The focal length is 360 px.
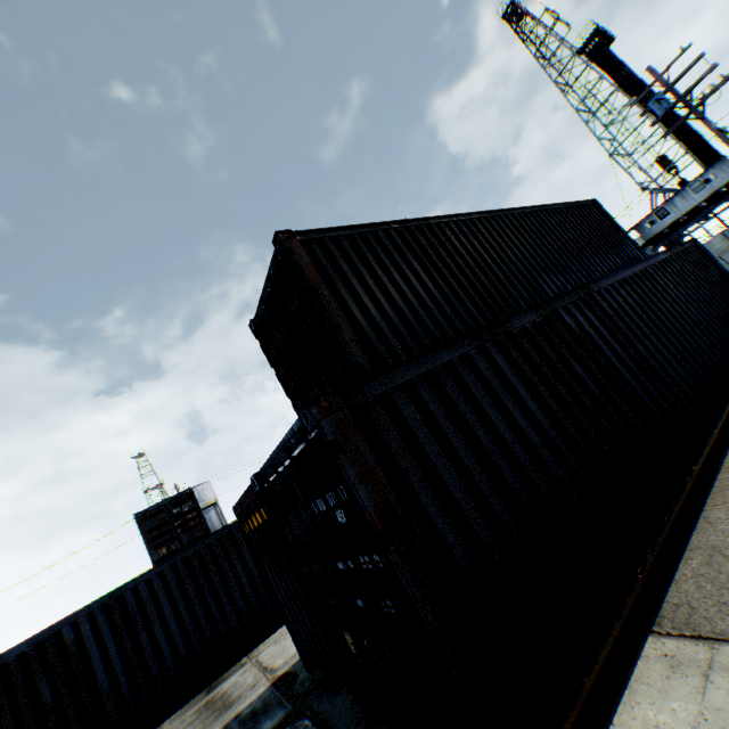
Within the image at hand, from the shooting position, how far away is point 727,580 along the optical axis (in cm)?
310

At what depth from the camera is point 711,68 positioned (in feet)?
43.7

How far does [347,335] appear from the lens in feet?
16.9

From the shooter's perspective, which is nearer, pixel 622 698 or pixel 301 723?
pixel 622 698

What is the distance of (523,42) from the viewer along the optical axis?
3922cm

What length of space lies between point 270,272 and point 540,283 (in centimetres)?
594

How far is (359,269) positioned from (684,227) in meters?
38.6

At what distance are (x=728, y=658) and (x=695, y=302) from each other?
24.5 feet

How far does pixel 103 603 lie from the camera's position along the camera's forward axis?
8.50 metres

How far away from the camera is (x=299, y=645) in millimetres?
6145

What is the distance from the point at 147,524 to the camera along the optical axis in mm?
16812

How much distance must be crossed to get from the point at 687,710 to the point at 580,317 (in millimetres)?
4247

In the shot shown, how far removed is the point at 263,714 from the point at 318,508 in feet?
15.7

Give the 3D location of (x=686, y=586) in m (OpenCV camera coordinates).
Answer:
(2.90, 2.00, 3.29)

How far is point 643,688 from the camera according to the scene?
265 centimetres

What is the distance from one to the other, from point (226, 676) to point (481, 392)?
373 inches

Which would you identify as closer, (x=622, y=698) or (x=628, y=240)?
(x=622, y=698)

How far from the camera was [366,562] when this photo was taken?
9.74ft

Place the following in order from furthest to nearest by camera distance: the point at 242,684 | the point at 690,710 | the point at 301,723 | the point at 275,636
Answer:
the point at 275,636
the point at 242,684
the point at 301,723
the point at 690,710

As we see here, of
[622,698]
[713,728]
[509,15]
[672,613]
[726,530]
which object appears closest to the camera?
[713,728]

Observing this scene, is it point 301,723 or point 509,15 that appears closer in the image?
point 301,723

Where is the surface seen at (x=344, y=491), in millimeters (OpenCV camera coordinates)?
(-157, 1001, 2873)

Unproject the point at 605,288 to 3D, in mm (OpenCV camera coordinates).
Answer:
(4038, -1270, 6109)
